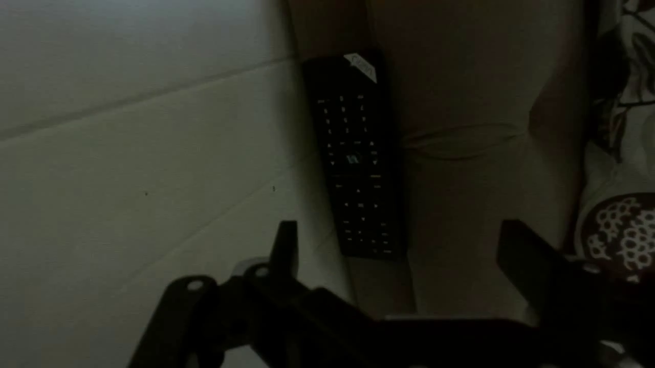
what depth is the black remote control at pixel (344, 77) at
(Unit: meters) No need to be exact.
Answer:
0.24
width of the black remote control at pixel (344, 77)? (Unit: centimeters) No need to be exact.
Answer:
6
